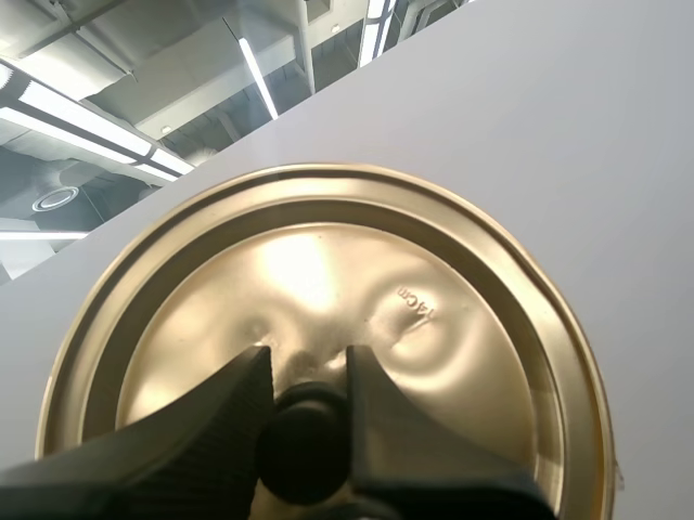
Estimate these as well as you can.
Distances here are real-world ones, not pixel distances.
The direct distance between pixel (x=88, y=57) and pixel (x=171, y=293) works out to two hundred twenty-five centimetres.
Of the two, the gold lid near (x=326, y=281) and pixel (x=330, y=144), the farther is pixel (x=330, y=144).
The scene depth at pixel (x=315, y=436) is eleven centimetres.
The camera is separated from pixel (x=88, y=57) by one hundred eighty-five centimetres.
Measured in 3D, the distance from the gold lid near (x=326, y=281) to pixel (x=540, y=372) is seven centimetres.
